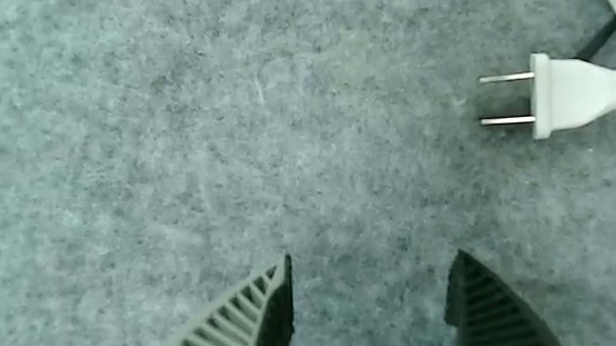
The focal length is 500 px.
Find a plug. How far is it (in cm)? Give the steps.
Position in the image: (574, 92)
Opposite edges: (577, 127), (584, 61)
Size in the image = √((584 - 577)² + (127 - 61)²) = 66 px
True size ≈ 1.8 cm
Distance = focal length × true size / size in the image = 500 × 1.8 / 66 = 13.6 cm
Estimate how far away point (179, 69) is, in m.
0.15
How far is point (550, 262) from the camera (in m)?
0.15
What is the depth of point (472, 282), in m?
0.11
